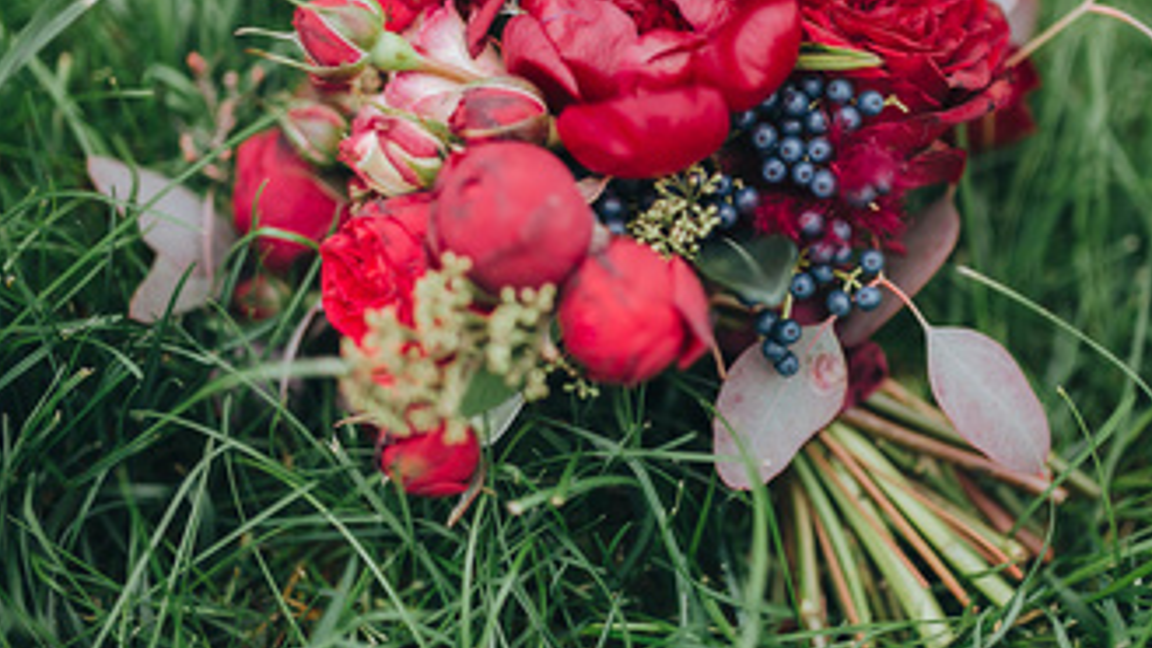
(1) What's the grasp width for the pink flower bud at pixel (509,215)?
(1) 0.046 m
(2) 0.166 m
(3) 0.316 m
(4) 0.087 m
Solution: (1)
(2) Out of the blue berry cluster at pixel (807,131) and the pink flower bud at pixel (509,215), which one is the farther away?
(1) the blue berry cluster
(2) the pink flower bud
Solution: (1)
(3) Taking depth into account, what's the distance between the blue berry cluster at pixel (807,131) and the unopened rose bud at pixel (393,152)?
(1) 0.197 m
(2) 0.130 m
Solution: (2)
(4) please estimate depth for the unopened rose bud at pixel (393,152)
(1) 0.192 m
(2) 0.404 m
Solution: (2)
(5) What's the actual width across the blue berry cluster at pixel (807,131)?
(1) 0.097 m
(2) 0.065 m
(3) 0.029 m
(4) 0.043 m
Solution: (4)
(6) How far away from the viewer does the red flower at pixel (653,36) sit?
(1) 0.080 m
(2) 0.135 m
(3) 0.229 m
(4) 0.386 m
Solution: (4)
